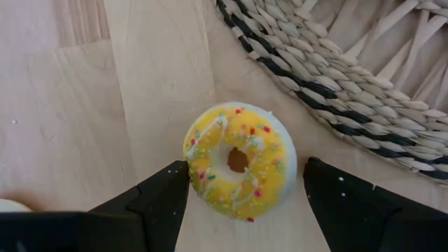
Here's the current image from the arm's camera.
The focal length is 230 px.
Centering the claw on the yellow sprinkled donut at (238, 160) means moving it 0.005 m to the left and 0.010 m up.
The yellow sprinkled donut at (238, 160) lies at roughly 0.094 m from the camera.
